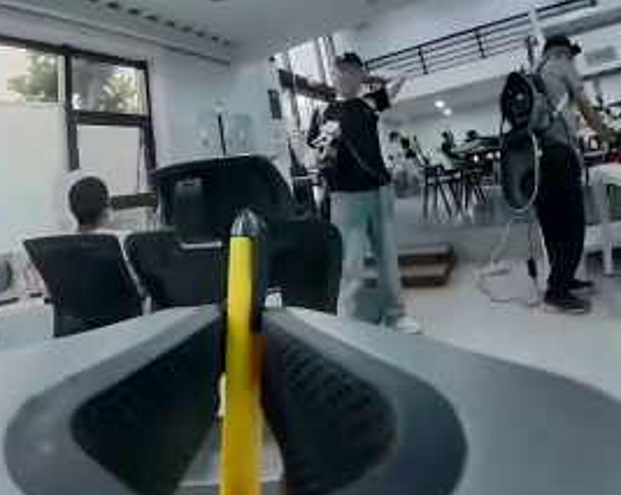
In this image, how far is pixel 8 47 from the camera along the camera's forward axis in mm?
2000

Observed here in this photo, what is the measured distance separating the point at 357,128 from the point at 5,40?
3.117 meters

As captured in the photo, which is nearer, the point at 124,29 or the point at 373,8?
the point at 124,29

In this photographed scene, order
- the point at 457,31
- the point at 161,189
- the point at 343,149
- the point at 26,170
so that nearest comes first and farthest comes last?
the point at 161,189 < the point at 343,149 < the point at 26,170 < the point at 457,31

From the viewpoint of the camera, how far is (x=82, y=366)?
6.8 cm

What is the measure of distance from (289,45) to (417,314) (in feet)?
10.831

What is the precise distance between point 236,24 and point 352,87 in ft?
7.962

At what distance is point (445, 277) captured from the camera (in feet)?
10.250

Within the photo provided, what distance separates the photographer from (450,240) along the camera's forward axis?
3756mm

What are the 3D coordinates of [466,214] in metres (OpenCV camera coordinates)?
(2.014, -0.346, 4.517)

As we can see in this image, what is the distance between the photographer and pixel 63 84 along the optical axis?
251.9 cm

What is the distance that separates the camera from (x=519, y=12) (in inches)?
143.65

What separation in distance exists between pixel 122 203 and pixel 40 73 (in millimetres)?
1543

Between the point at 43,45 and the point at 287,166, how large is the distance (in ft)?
11.978

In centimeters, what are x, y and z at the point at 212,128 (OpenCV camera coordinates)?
(-97.1, -117.2, 326.5)

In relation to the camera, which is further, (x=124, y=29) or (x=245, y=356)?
(x=124, y=29)

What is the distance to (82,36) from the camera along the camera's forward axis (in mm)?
2366

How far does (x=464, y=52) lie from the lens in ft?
13.768

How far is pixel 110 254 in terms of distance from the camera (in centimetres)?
136.7

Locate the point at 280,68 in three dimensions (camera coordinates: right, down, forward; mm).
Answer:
(-430, -2948, 5269)

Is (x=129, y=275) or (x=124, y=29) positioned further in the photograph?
(x=124, y=29)

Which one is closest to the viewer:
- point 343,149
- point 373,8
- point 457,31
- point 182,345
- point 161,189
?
point 182,345

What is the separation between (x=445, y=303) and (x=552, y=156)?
1.289 m
